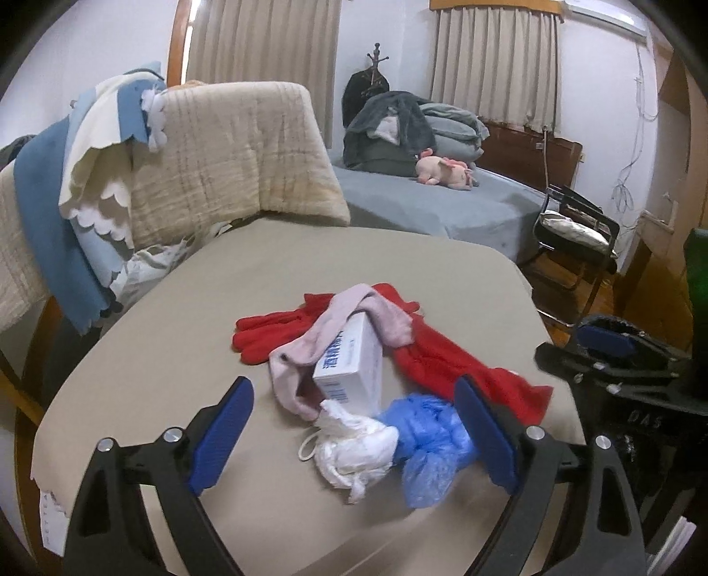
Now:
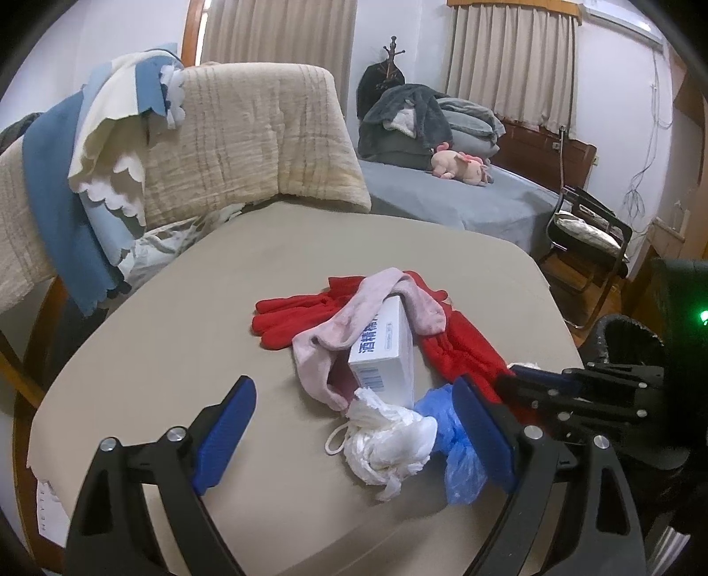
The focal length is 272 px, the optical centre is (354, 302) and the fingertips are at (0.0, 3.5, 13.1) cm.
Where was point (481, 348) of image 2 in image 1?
[454, 355]
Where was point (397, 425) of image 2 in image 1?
[360, 434]
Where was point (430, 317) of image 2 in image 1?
[399, 330]
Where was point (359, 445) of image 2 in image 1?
[326, 451]
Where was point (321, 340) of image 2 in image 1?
[289, 358]
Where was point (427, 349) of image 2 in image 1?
[398, 359]
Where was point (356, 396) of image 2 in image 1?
[322, 407]
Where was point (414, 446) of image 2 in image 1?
[376, 453]
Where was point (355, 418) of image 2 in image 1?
[323, 427]
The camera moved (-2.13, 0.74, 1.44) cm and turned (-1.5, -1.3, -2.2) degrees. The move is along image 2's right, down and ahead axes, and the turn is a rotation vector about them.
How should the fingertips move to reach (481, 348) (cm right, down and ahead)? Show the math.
In image 1: (454, 355)
Lens distortion: too large to triangulate
Depth ≈ 20.9 cm
Right of the camera ≈ 10.7 cm
Down from the camera ≈ 3.9 cm
From the fingertips = (right, down, depth) − fingertips = (10.7, 3.9, 20.9) − (0.0, 3.5, 13.1) = (10.7, 0.4, 7.8) cm
Is that point where the fingertips would close? no
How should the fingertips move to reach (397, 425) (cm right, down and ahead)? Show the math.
In image 1: (360, 434)
Lens distortion: too large to triangulate
Depth ≈ 14.5 cm
Right of the camera ≈ 2.5 cm
Down from the camera ≈ 7.2 cm
From the fingertips = (right, down, depth) − fingertips = (2.5, 7.2, 14.5) − (0.0, 3.5, 13.1) = (2.5, 3.7, 1.4) cm
Is that point where the fingertips would close? no
